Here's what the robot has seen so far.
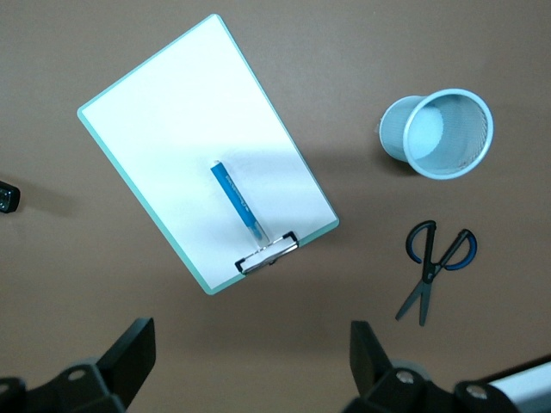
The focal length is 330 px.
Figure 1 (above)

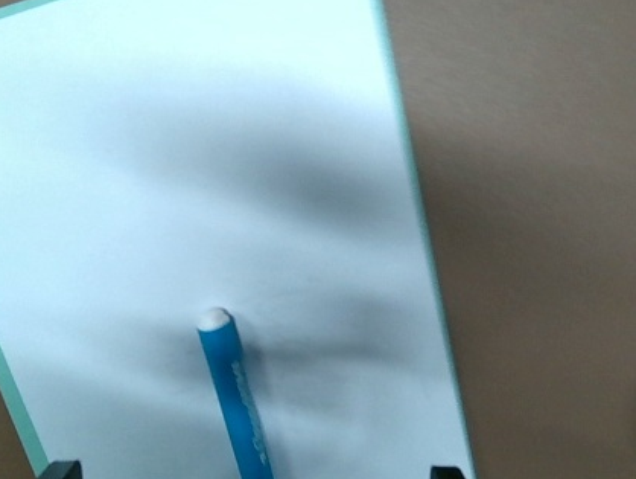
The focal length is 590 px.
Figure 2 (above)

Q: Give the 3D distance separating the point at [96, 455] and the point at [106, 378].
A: 1.7 inches.
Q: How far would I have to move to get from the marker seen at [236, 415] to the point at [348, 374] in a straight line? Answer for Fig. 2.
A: 2.2 inches.
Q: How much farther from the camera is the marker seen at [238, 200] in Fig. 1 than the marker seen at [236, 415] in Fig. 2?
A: 6.6 inches.
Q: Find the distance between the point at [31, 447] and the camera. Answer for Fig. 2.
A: 11.6 inches.
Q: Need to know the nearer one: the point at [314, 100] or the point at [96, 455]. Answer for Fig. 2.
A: The point at [314, 100].
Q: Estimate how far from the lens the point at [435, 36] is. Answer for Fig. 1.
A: 15.7 inches.
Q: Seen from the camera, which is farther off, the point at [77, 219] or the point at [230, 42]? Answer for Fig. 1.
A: The point at [77, 219].
